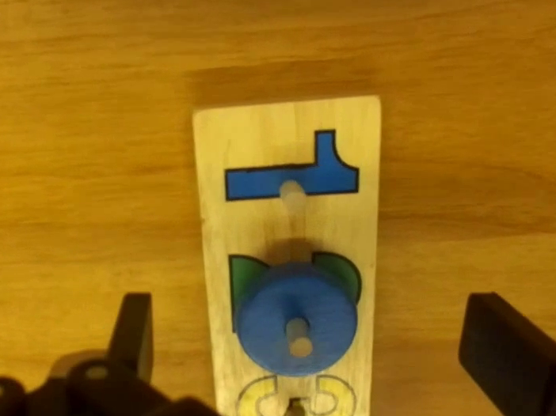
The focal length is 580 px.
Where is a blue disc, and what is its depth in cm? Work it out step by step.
Location: (295, 293)
Edge pixels: (255, 362), (337, 280)
Apparent span = √((337 − 255)² + (362 − 280)²) = 116 px
True span ≈ 3.6 cm
Distance = focal length × true span ÷ apparent span = 580 × 3.6 ÷ 116 = 18.0 cm
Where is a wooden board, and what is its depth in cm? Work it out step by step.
Location: (257, 137)
Edge pixels: (206, 281), (374, 267)
Apparent span = √((374 − 206)² + (281 − 267)²) = 169 px
True span ≈ 5.3 cm
Distance = focal length × true span ÷ apparent span = 580 × 5.3 ÷ 169 = 18.2 cm
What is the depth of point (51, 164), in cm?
18.2
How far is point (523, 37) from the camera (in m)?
0.164
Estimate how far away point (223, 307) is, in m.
0.189
